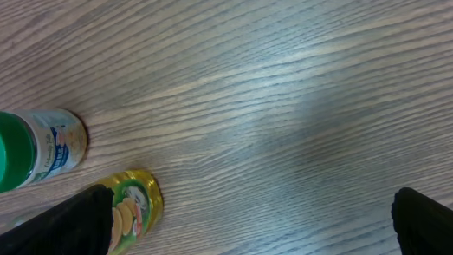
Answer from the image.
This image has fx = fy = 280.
### How far left or right should I steer the arm to line up with the bottle at column 35, row 139?
It comes to 7.3 inches left.

### What's the forward offset of the bottle at column 35, row 139 from the fingertips along the tool axis?
Looks like 4.8 inches.

